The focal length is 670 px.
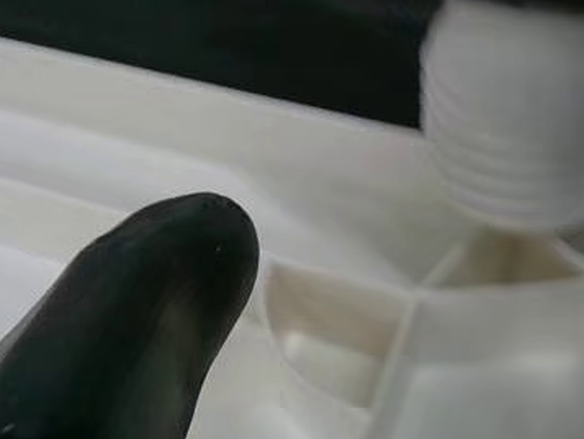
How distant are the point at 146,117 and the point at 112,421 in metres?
0.153

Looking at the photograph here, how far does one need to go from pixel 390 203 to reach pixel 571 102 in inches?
3.18

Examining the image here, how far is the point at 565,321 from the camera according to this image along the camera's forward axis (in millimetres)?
144

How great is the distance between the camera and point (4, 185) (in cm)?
20.0

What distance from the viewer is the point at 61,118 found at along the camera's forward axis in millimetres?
219

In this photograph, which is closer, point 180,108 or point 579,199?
point 579,199

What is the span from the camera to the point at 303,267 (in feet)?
0.518

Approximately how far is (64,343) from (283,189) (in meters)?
0.129

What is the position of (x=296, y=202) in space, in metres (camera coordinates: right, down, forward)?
(0.002, -0.005, 0.188)

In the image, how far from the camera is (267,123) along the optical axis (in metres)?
0.193

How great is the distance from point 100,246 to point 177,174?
0.410ft

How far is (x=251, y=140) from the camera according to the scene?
197 millimetres

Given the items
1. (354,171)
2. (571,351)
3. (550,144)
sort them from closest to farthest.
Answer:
(550,144) → (571,351) → (354,171)

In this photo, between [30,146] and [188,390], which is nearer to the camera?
[188,390]

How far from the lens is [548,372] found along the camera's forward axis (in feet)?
0.478

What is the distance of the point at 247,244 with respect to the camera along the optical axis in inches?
3.84

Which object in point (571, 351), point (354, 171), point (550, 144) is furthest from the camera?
point (354, 171)

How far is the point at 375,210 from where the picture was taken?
18.0cm

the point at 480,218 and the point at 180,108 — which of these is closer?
the point at 480,218

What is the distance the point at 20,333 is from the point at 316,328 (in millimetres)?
97

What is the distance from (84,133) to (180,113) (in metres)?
0.035

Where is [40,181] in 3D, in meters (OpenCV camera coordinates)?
(-0.072, -0.012, 0.202)

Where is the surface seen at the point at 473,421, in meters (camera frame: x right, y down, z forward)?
(0.039, 0.044, 0.141)
